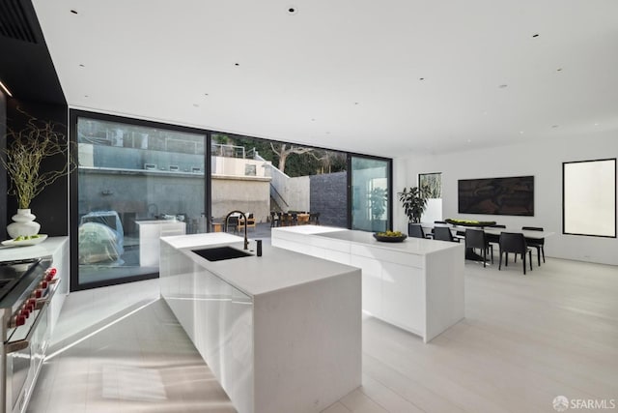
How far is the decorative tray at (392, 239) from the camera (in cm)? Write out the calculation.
Opposite edges: (374, 237), (406, 238)
True size ≈ 35.8 cm
Size in the image = √((406 − 374)² + (238 − 237)²) = 32 px
Focal length ≈ 290 px
Depth = focal length × true size ÷ size in the image = 290 × 35.8 ÷ 32 = 324.4 cm
